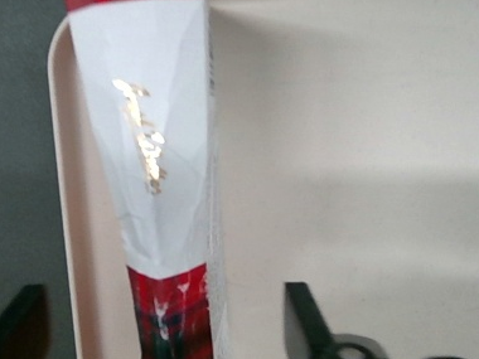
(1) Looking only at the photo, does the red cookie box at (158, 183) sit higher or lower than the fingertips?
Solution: higher
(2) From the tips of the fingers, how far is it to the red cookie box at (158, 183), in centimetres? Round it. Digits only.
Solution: 5
